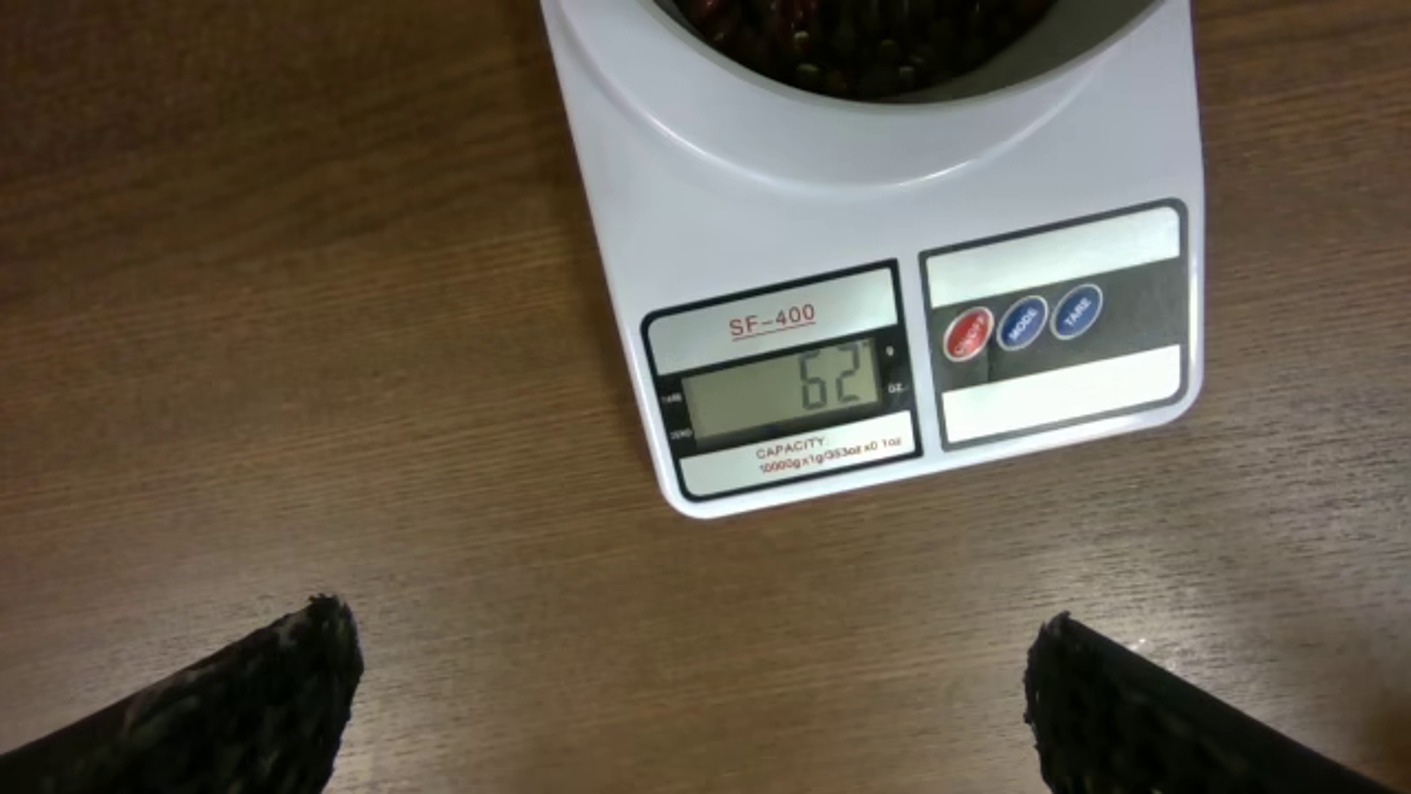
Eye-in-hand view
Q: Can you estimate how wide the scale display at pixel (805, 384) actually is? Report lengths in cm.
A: 1.8 cm
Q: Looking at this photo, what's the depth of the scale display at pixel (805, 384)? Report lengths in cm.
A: 19.4 cm
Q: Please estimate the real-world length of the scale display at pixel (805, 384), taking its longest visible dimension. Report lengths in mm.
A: 52 mm
